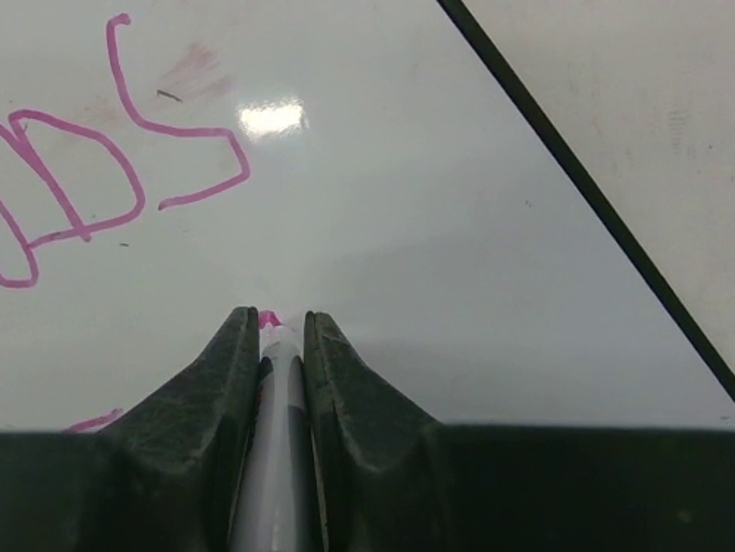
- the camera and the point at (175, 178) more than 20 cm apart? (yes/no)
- no
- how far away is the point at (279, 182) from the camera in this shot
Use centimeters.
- 17.6 cm
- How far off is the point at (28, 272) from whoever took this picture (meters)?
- 0.162 m
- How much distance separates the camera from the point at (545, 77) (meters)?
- 0.315 m
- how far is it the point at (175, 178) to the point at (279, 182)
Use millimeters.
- 29 mm
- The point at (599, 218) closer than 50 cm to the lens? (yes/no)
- yes
